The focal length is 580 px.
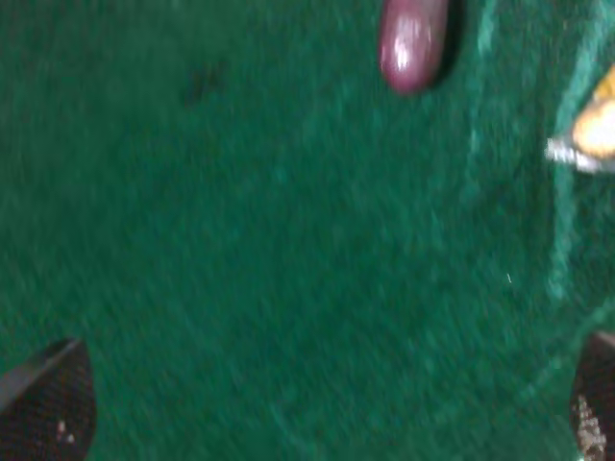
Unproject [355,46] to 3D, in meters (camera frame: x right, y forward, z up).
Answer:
(0.029, 0.425, 0.136)

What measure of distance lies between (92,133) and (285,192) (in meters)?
0.158

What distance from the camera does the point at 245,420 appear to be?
1.440 feet

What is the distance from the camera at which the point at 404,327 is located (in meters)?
0.421

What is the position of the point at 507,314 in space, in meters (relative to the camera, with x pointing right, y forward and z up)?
(0.134, 0.411, -0.055)

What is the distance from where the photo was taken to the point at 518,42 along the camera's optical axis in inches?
16.11

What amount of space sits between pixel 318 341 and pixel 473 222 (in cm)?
14.0

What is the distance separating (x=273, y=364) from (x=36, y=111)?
0.269 metres

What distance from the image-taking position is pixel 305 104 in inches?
16.92

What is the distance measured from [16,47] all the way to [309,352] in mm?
329

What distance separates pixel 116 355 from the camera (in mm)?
453

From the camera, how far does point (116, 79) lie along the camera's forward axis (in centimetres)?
45.0

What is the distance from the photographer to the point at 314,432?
0.432 m

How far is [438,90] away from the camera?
0.416 meters

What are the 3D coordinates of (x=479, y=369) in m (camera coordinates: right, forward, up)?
(0.115, 0.414, -0.094)

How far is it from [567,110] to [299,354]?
254mm

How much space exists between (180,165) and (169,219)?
4.2 centimetres

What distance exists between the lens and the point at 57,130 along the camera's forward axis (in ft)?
1.503
